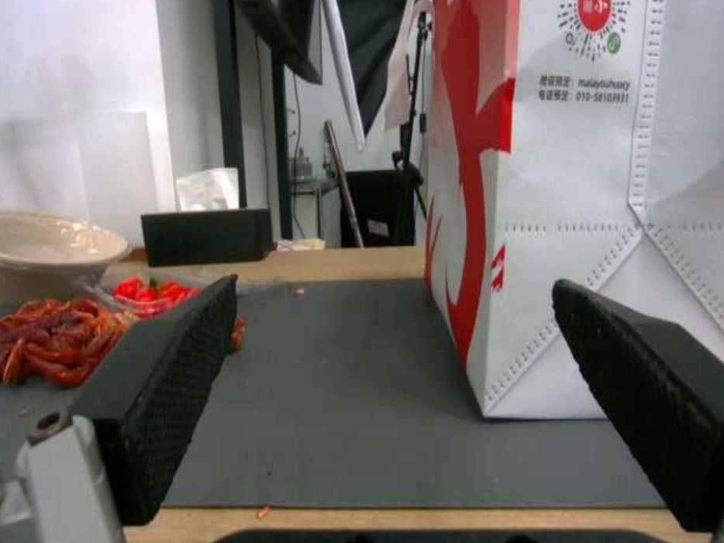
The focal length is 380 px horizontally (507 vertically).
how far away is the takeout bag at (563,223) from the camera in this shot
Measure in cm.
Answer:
21.8 cm
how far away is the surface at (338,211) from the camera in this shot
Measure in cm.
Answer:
275.6 cm
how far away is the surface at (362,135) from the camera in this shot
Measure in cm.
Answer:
127.2 cm
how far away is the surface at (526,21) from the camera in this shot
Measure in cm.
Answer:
20.2 cm
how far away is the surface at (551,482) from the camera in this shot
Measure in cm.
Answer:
19.5 cm
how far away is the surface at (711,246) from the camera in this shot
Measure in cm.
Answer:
21.6 cm
